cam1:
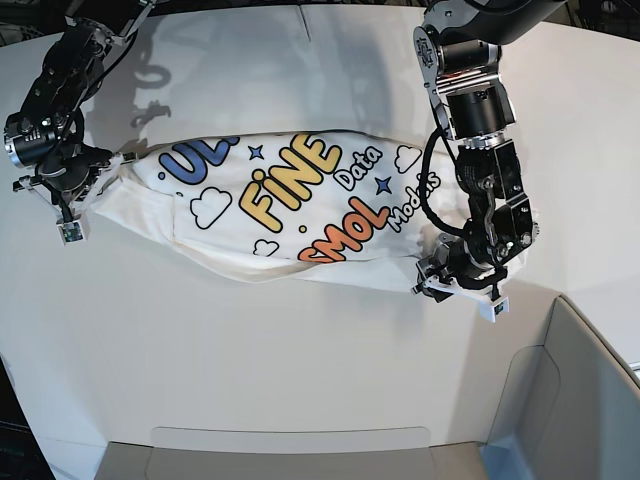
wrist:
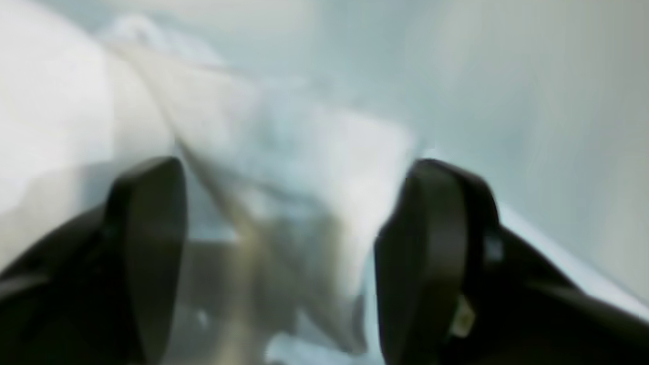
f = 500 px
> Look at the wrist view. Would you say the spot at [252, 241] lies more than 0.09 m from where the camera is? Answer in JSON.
{"estimate": true}
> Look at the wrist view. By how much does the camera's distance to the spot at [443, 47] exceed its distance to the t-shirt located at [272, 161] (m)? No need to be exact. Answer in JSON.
{"estimate_m": 0.05}
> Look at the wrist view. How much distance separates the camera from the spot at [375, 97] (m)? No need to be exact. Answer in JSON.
{"estimate_m": 0.19}
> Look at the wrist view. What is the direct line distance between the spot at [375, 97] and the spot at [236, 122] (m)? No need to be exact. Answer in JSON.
{"estimate_m": 0.06}
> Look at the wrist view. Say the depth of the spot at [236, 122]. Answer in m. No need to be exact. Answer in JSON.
{"estimate_m": 0.15}
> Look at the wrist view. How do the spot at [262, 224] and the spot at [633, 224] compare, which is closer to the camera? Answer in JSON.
{"estimate": "spot at [262, 224]"}
